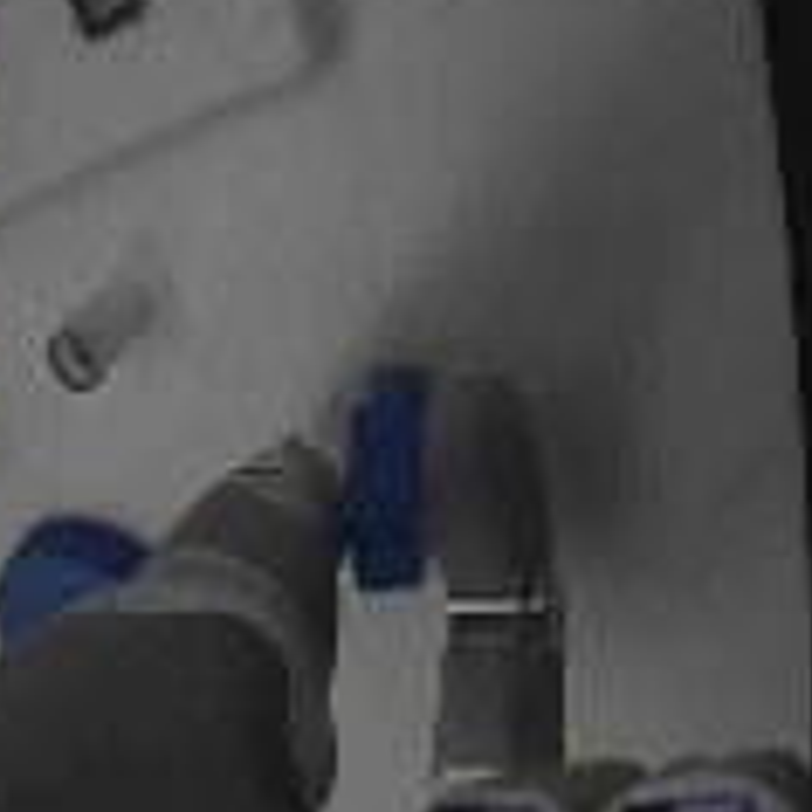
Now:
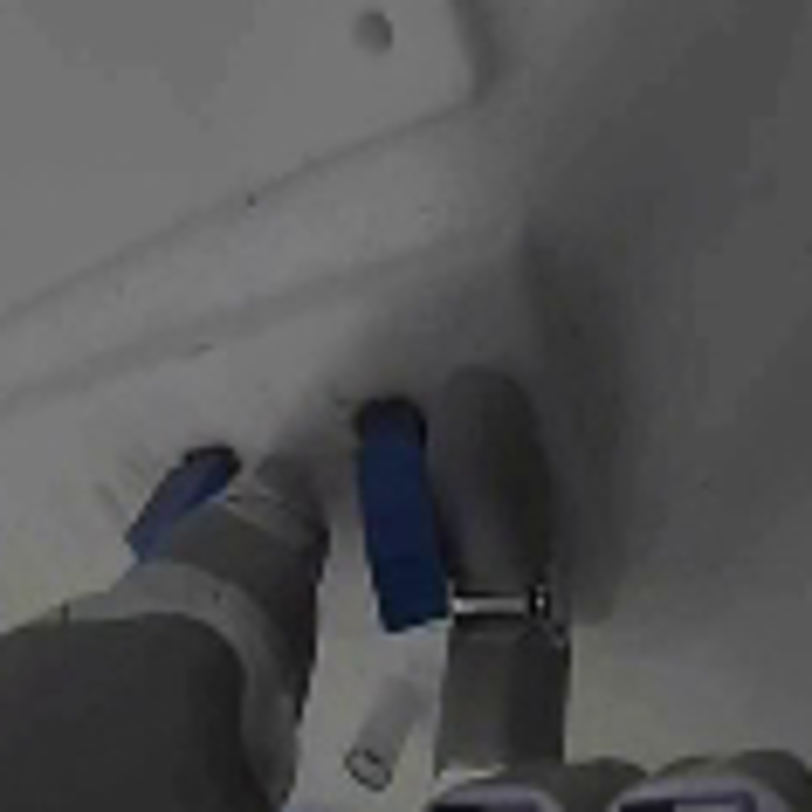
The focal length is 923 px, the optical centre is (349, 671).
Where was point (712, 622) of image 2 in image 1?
[454, 99]
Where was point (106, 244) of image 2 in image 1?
out of view
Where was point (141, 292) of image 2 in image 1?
out of view
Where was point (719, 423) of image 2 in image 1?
out of view
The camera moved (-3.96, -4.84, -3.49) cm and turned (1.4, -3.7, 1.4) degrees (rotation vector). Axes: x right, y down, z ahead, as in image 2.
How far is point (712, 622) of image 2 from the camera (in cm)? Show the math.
Match in image 1: (454, 99)
Lens distortion: too large to triangulate
Estimated depth ~ 14.1 cm
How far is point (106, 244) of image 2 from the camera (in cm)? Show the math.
Match in image 1: out of view, so can't triangulate
Estimated depth ~ 13.5 cm
